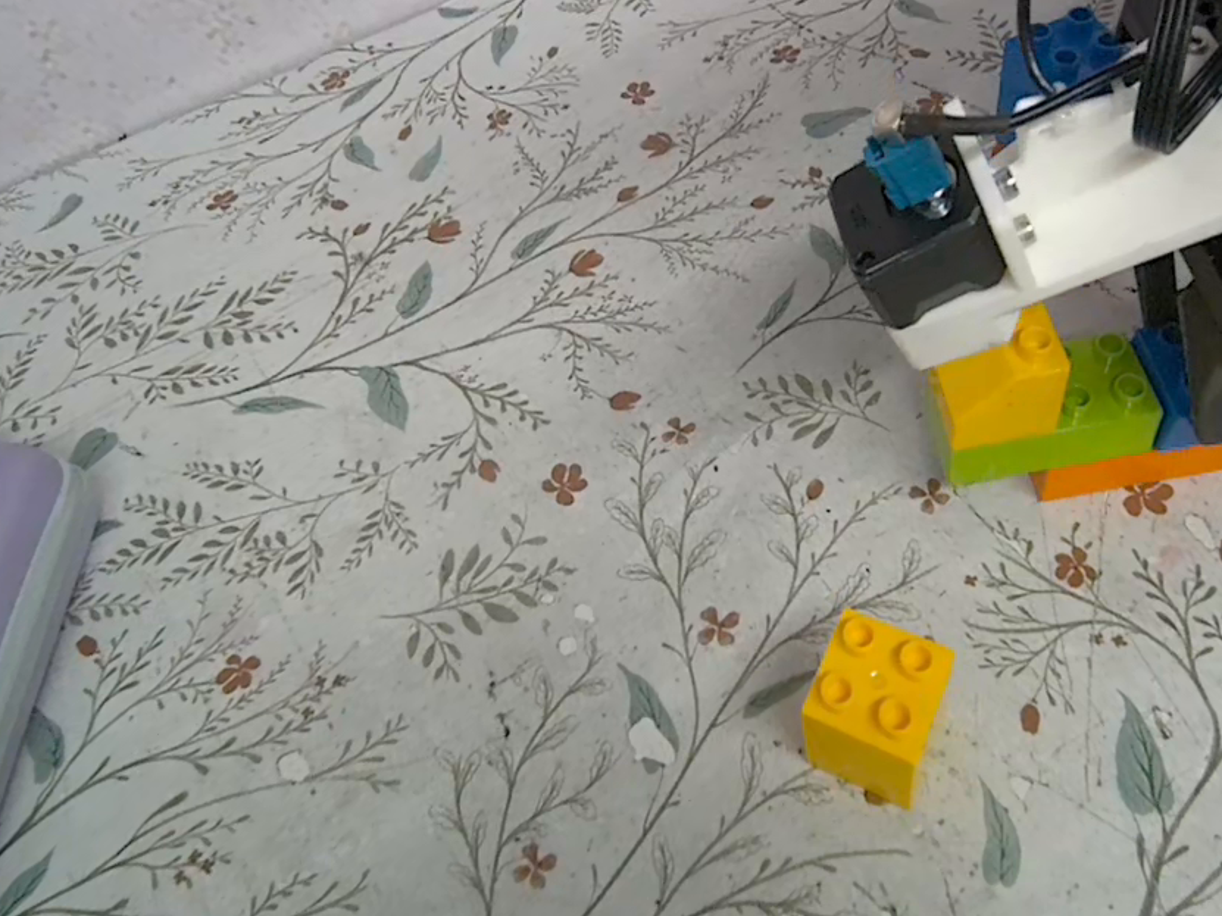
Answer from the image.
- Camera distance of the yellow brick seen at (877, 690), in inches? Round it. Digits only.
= 10
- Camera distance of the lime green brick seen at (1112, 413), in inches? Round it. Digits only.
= 11
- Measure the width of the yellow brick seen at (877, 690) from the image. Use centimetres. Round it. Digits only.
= 3
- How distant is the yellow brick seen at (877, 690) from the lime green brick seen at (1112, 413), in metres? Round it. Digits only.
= 0.10
